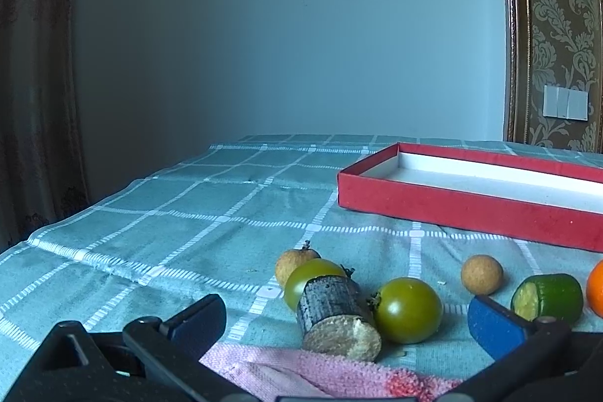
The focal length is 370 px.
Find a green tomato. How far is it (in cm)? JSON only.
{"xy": [409, 310], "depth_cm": 16.7}
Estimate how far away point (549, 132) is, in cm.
93.2
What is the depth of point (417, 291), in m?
0.173
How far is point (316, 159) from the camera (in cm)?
56.7
